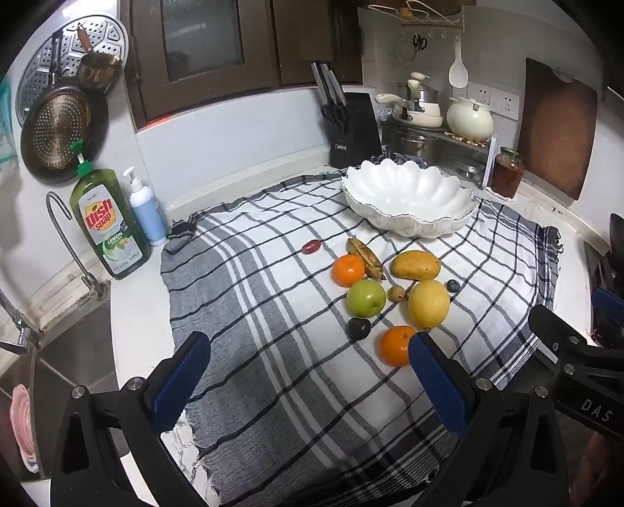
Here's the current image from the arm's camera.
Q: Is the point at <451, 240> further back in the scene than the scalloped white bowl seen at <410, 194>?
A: No
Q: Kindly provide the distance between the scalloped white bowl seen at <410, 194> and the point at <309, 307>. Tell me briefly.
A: Just about 38 centimeters.
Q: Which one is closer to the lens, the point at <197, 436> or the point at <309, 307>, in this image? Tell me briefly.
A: Looks like the point at <197, 436>.
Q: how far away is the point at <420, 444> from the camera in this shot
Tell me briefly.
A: It's about 18 centimeters away.
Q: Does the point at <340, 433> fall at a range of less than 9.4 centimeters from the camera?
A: No
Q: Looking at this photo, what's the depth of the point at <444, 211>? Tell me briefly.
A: Looks like 46 centimeters.
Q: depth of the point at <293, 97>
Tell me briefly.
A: That's 54 centimeters.
